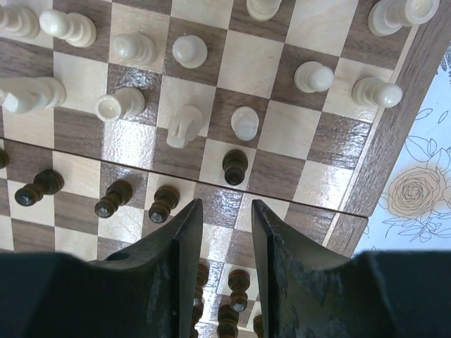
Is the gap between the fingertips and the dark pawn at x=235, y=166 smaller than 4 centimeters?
Yes.
